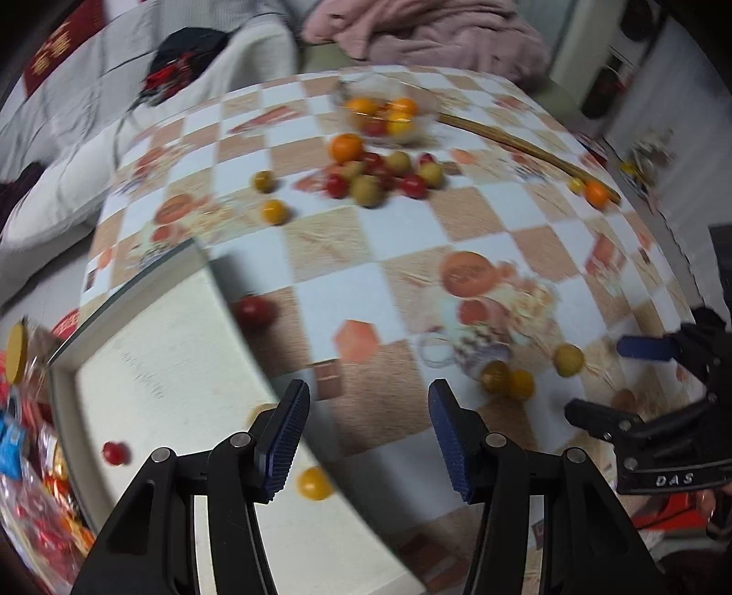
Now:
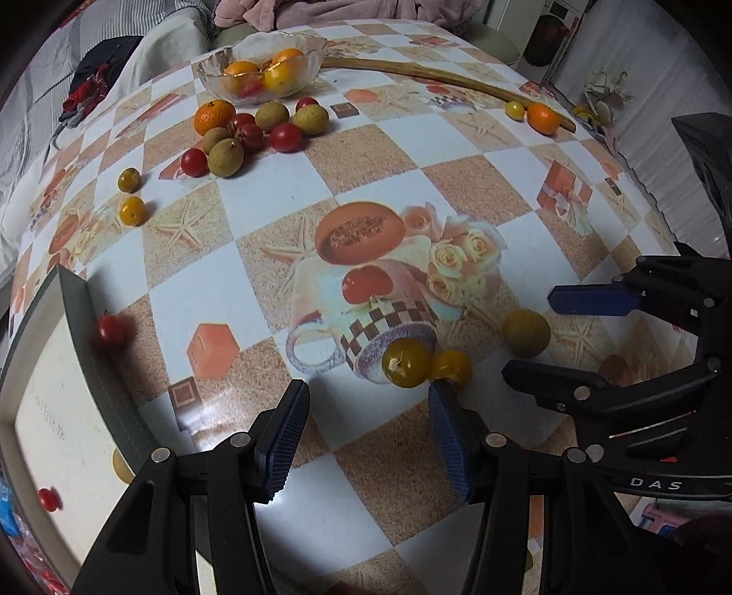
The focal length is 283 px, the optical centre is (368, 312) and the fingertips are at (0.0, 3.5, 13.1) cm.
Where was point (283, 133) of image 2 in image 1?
[415, 183]
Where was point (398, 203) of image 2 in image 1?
[493, 258]
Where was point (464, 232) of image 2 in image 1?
[534, 285]
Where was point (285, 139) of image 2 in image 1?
[414, 187]
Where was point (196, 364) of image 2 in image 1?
[342, 349]
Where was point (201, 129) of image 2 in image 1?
[338, 157]
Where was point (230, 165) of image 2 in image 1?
[373, 199]
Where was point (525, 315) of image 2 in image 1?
[569, 348]
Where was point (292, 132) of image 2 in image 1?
[419, 183]
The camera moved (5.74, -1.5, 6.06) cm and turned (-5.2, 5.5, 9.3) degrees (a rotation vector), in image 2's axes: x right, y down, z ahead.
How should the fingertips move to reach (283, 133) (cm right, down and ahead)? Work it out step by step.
In image 1: (415, 183)
Lens distortion: too large to triangulate
Estimated depth ≈ 16.0 cm
Right of the camera ≈ -5.9 cm
Down from the camera ≈ -12.3 cm
From the fingertips = (right, down, depth) − fingertips = (-5.9, -12.3, 16.0) − (0.0, 3.5, 13.1) = (-5.9, -15.8, 2.9) cm
If I closed now, would that point be between the fingertips? no
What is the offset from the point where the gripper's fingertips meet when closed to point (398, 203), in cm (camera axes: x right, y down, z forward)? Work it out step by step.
In image 1: (493, 258)
Lens distortion: too large to triangulate
Estimated depth ≈ 16.6 cm
Right of the camera ≈ 1.9 cm
Down from the camera ≈ -6.8 cm
From the fingertips = (right, down, depth) − fingertips = (1.9, -6.8, 16.6) − (0.0, 3.5, 13.1) = (1.9, -10.3, 3.5) cm
If I closed now, would that point be between the fingertips? no
